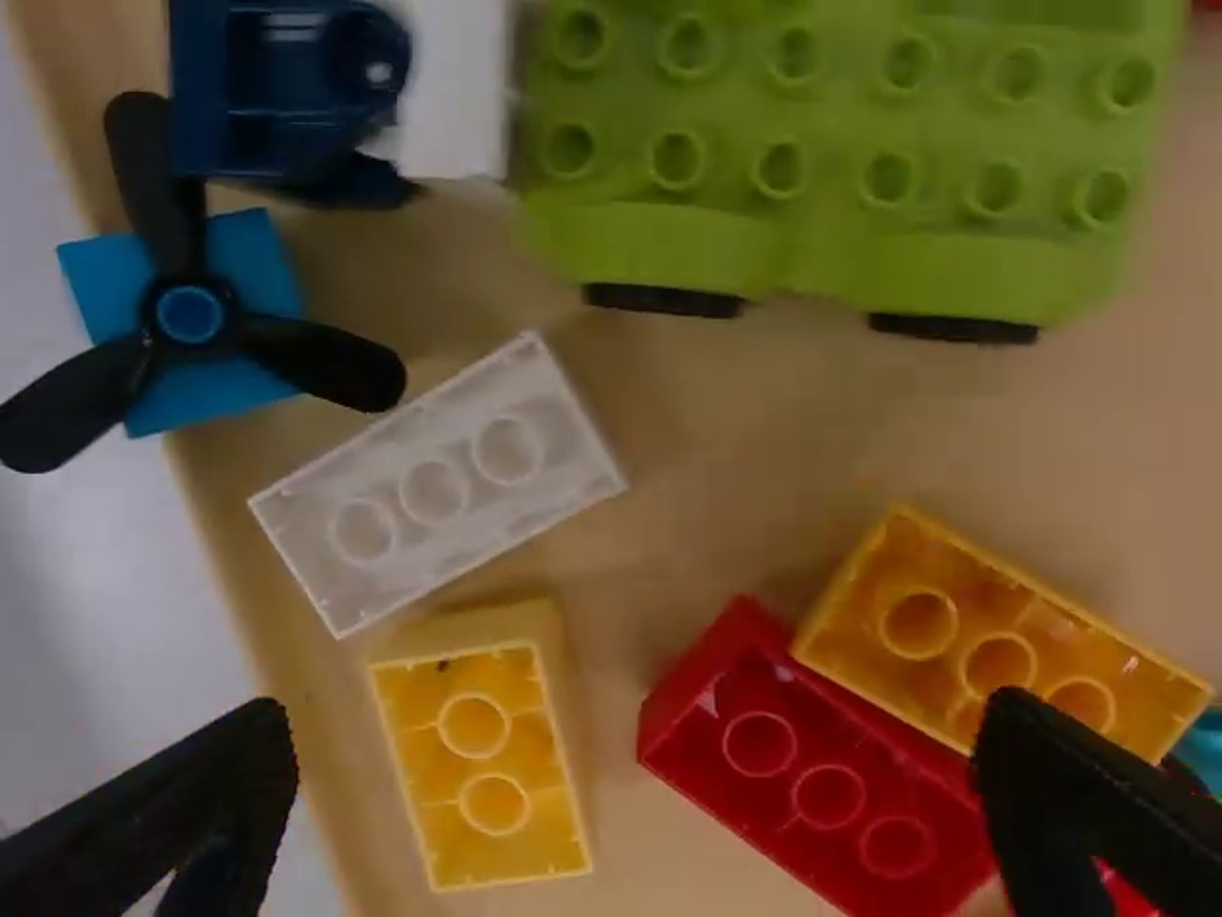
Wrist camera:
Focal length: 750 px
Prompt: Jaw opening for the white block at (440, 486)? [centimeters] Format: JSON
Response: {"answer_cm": 3.3}

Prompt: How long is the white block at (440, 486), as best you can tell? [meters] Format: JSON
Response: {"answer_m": 0.068}

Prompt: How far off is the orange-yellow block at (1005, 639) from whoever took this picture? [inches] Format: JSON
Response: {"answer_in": 5.2}

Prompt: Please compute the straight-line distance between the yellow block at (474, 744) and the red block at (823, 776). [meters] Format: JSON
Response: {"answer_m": 0.066}

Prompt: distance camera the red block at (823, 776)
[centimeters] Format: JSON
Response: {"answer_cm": 13.8}

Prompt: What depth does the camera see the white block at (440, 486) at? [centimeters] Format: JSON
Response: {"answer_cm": 14.6}

